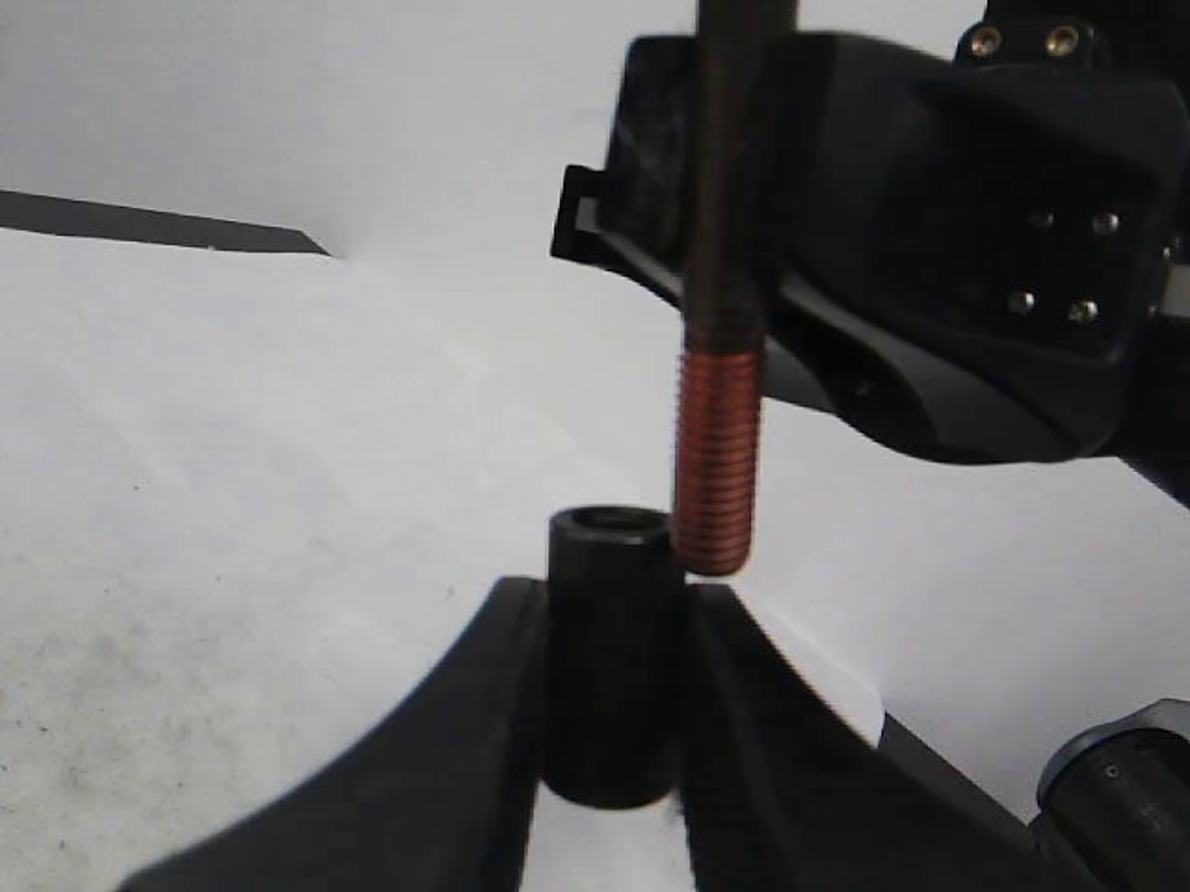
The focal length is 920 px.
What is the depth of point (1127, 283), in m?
0.113
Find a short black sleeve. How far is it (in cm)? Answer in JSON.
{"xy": [610, 679], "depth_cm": 10.7}
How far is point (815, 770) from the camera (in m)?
0.075
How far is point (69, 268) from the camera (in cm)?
55.8
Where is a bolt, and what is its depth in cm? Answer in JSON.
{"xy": [716, 448], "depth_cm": 9.9}
